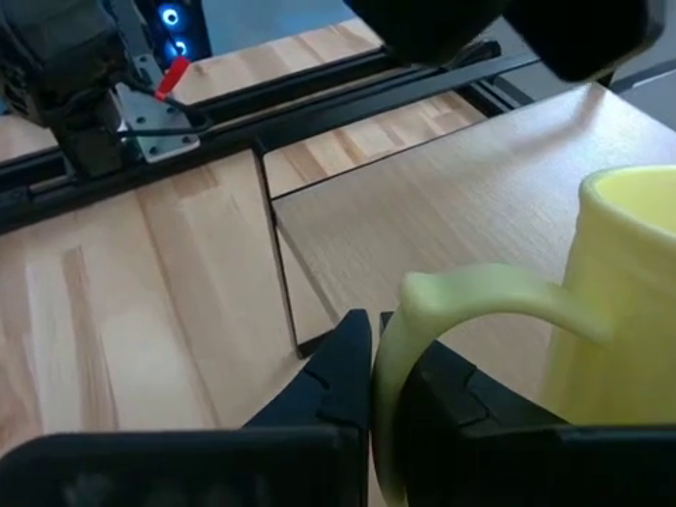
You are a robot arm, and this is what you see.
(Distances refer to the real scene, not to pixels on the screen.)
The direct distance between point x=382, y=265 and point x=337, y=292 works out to 2.1 cm.
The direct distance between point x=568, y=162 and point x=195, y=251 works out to 28.1 cm.
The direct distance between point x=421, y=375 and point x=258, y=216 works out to 33.8 cm.
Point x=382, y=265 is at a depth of 18.0 cm.
